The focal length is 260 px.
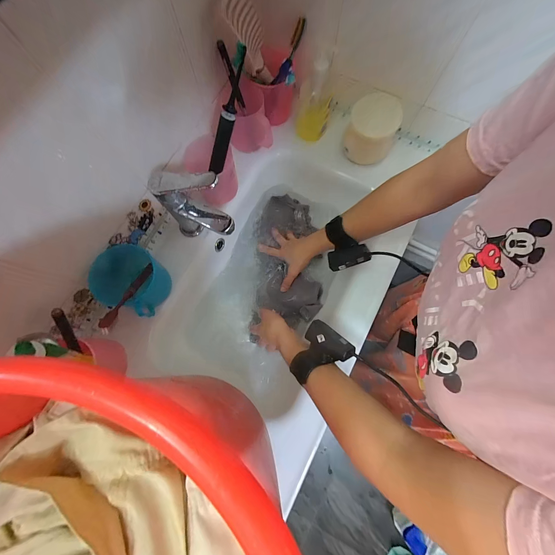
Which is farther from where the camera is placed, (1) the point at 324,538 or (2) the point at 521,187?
(1) the point at 324,538

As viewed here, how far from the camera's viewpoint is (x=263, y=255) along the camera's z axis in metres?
0.588

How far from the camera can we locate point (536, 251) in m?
0.180

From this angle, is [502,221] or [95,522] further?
[502,221]

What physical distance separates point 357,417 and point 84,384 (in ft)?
0.880

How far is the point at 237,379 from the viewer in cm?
51.4

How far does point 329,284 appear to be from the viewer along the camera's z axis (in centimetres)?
57.4

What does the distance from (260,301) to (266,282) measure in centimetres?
4.4

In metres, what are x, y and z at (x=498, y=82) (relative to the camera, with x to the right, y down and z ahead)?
(0.361, -0.319, 0.419)

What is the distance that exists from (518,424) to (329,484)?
1269 mm

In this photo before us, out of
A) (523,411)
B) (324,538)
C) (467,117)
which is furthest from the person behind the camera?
(324,538)

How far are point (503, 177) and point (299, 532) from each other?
1.444 meters

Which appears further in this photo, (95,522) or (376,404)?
(376,404)

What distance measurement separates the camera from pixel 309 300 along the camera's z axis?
0.557 metres

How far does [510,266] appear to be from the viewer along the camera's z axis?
19.5cm

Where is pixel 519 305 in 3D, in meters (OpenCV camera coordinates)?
(0.170, 0.020, 0.180)

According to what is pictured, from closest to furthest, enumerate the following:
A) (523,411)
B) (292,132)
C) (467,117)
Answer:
(523,411) → (467,117) → (292,132)

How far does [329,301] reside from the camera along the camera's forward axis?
1.852ft

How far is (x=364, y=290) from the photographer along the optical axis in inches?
20.25

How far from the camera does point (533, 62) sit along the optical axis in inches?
15.17

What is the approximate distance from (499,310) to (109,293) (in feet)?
1.635

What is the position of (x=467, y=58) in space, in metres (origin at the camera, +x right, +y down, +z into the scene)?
(0.300, -0.346, 0.405)

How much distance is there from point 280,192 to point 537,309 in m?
0.529
